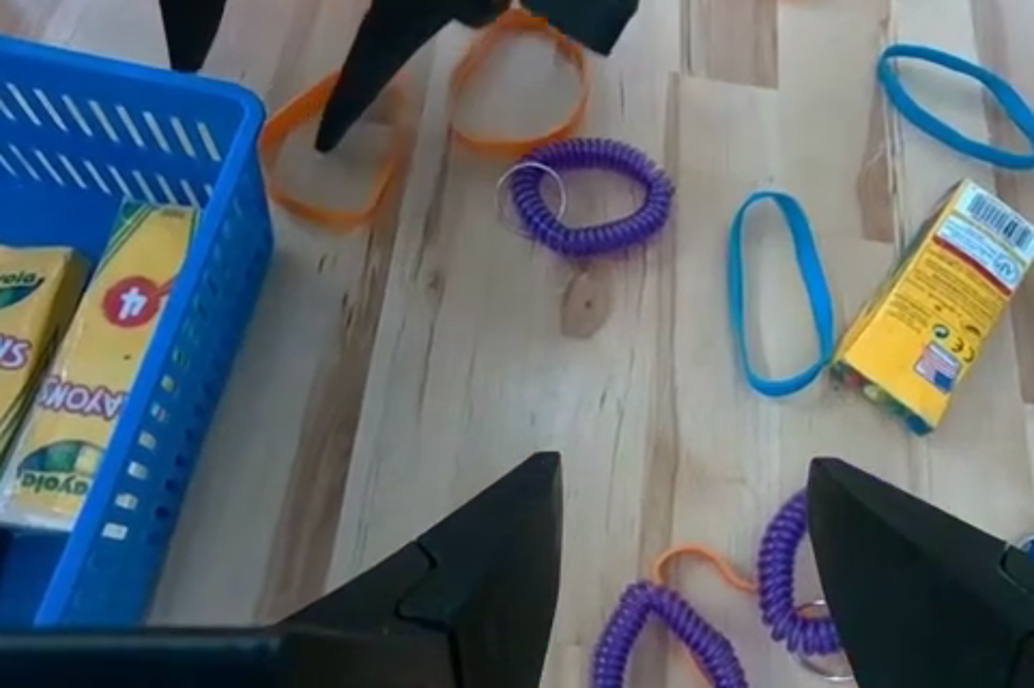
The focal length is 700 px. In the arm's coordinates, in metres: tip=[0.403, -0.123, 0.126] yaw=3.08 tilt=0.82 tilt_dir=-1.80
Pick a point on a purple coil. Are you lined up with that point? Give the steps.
Purple coil: at (671, 671)
Going straight down, the gripper lands at: (594, 598)
Offset right in the image ≈ 0.022 m
Offset up in the image ≈ -0.019 m
Image right, in the arm's axes = (cos(yaw), sin(yaw)) = (cos(3.08), sin(3.08)) = (-0.998, 0.062)
Image up, in the arm's axes = (-sin(yaw), cos(yaw)) = (-0.062, -0.998)
Move = offset right × image right + offset up × image up = 0.022 × (-0.998, 0.062) + (-0.019) × (-0.062, -0.998) = (-0.021, 0.020) m
Goal = tip + move = (0.403, -0.123) + (-0.021, 0.020) = (0.382, -0.103) m
Distance to move = √((-0.021)² + 0.020²) = 0.029 m
Lined up (within 0.02 m)? 0.029 ≥ 0.02, so no
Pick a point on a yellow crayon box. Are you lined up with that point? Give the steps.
Yellow crayon box: at (940, 306)
Going straight down, the gripper lands at: (594, 598)
Offset right in the image ≈ 0.110 m
Offset up in the image ≈ 0.094 m
Image right, in the arm's axes = (cos(yaw), sin(yaw)) = (cos(3.08), sin(3.08)) = (-0.998, 0.062)
Image up, in the arm's axes = (-sin(yaw), cos(yaw)) = (-0.062, -0.998)
Move = offset right × image right + offset up × image up = 0.110 × (-0.998, 0.062) + 0.094 × (-0.062, -0.998) = (-0.116, -0.087) m
Goal = tip + move = (0.403, -0.123) + (-0.116, -0.087) = (0.287, -0.210) m
Distance to move = √((-0.116)² + (-0.087)²) = 0.145 m
Lined up (within 0.02 m)? 0.145 ≥ 0.02, so no
